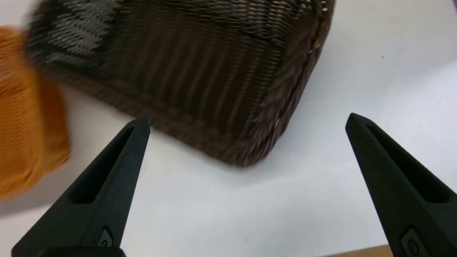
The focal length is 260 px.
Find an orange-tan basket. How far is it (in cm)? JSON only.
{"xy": [4, 116], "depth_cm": 39.3}
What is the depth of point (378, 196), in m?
0.096
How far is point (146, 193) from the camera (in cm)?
34.8
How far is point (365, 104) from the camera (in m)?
0.318
